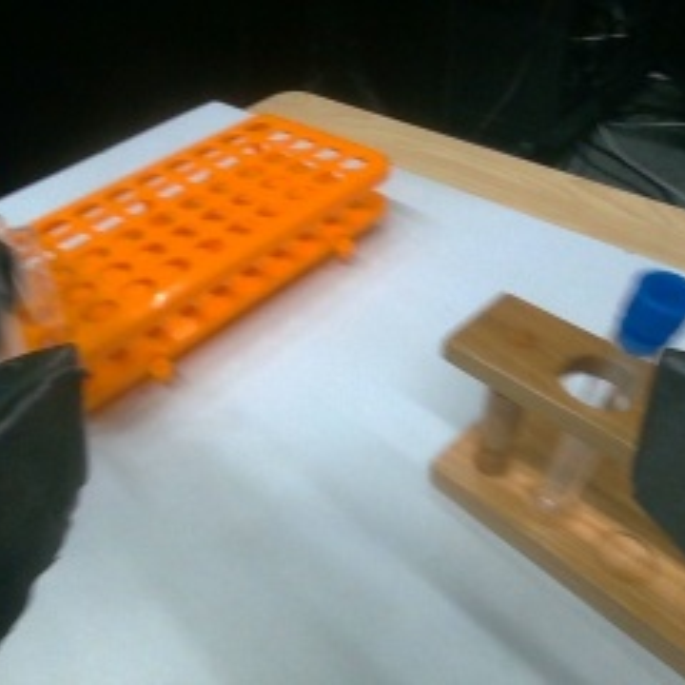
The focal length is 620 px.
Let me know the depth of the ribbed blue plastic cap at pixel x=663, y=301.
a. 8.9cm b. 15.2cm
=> b. 15.2cm
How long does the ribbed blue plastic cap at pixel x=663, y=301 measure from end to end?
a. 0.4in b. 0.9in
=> b. 0.9in
